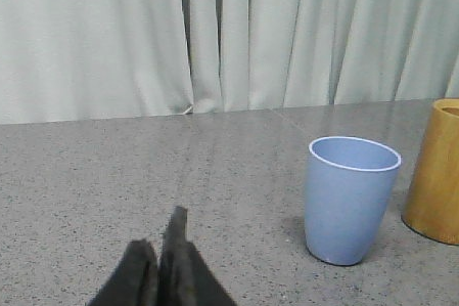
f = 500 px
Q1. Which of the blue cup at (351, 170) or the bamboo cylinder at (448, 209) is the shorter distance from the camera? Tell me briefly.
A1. That's the blue cup.

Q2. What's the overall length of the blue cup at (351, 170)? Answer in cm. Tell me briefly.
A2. Maybe 12.1 centimetres.

